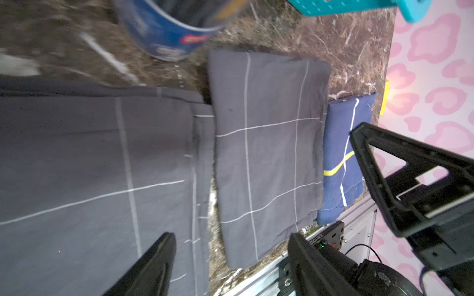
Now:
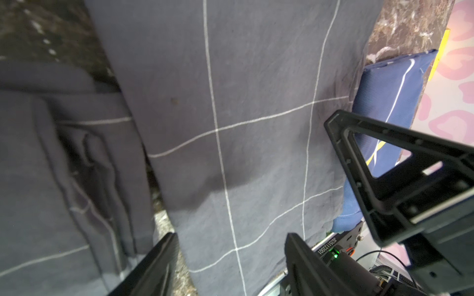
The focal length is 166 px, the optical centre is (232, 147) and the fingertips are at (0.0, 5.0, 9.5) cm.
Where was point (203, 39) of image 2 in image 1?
[244, 84]
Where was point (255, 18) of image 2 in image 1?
[267, 75]
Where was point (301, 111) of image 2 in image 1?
[290, 123]
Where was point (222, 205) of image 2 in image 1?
[245, 176]
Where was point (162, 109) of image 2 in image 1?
[225, 114]
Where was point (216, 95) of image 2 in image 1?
[248, 110]
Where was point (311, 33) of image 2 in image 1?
[294, 82]
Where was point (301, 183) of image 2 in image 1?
[292, 173]
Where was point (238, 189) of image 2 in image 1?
[254, 167]
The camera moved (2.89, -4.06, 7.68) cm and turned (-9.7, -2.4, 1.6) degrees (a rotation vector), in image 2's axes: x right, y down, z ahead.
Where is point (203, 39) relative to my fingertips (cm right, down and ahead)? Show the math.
In image 1: (244, 84)
Lens distortion: small
Corrected for the turn = (244, 84) rotated by (9.7, 2.4, -1.6) degrees = (250, 48)
Disparity in x = 250 - 203 = 47 px
Pixels from centre = 250 - 232 = 18 px
Depth = (focal length * move right - pixels from centre * move ahead) / disparity = (166 * 2.89 - 18 * 7.68) / 47 = (479.74 - 138.24) / 47 = 341.5 / 47 = 7.3 cm
Right of the camera ~ -1.3 cm
Down from the camera ~ -4.4 cm
Offset = (right, down, depth) - fingertips = (-1.3, -4.4, 7.3) - (0.0, 5.0, 9.5) = (-1.3, -9.4, -2.2) cm
If I closed now, would that point be between the fingertips? no
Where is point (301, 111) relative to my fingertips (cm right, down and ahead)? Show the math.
In image 1: (290, 123)
Lens distortion: small
Corrected for the turn = (290, 123) rotated by (9.7, 2.4, -1.6) degrees = (299, 91)
Disparity in y = 91 - 111 = -20 px
Pixels from centre = 91 - 147 = -56 px
Depth = (focal length * move down - pixels from centre * move ahead) / disparity = (166 * (-4.06) - (-56) * 7.68) / (-20) = (-673.96 - (-430.08)) / (-20) = -243.88 / (-20) = 12.2 cm
Right of the camera = (x - centre x) * depth / focal length = (301 - 232) * 12.2 / 166 = 5.1 cm
Down from the camera = (y - centre y) * depth / focal length = (111 - 147) * 12.2 / 166 = -2.6 cm
Offset = (right, down, depth) - fingertips = (5.1, -2.6, 12.2) - (0.0, 5.0, 9.5) = (5.1, -7.6, 2.7) cm
If I closed now, would that point be between the fingertips? no
